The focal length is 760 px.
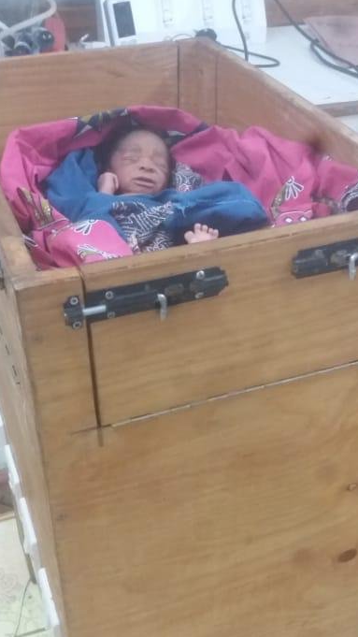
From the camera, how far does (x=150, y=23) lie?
1.42m

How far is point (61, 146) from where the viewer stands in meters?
0.95

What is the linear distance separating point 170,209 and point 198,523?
316mm

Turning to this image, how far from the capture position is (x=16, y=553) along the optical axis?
4.49 feet

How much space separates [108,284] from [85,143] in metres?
0.49

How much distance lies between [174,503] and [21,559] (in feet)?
2.58

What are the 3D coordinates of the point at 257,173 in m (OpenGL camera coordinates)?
(0.09, 0.17, -0.88)

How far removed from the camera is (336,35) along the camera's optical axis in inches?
60.7

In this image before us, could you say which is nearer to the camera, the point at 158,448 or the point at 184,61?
the point at 158,448

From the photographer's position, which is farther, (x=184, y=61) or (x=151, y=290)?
(x=184, y=61)

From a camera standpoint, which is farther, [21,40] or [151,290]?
[21,40]

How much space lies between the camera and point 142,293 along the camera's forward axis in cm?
53

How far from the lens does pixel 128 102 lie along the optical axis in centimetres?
105

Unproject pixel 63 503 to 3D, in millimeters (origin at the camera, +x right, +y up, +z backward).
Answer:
(-95, -152, -616)

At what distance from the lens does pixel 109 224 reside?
0.73 metres

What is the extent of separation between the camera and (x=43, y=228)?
0.75 m

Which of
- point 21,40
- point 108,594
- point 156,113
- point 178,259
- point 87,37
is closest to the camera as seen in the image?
point 178,259

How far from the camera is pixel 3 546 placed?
54.5 inches

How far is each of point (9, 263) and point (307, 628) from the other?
22.6 inches

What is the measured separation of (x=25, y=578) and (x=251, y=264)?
38.0 inches

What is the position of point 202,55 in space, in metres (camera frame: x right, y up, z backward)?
(0.03, 0.35, -1.02)

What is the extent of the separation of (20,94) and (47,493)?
559 mm

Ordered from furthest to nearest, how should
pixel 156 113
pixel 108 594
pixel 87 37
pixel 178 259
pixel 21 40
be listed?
pixel 87 37 > pixel 21 40 > pixel 156 113 > pixel 108 594 > pixel 178 259
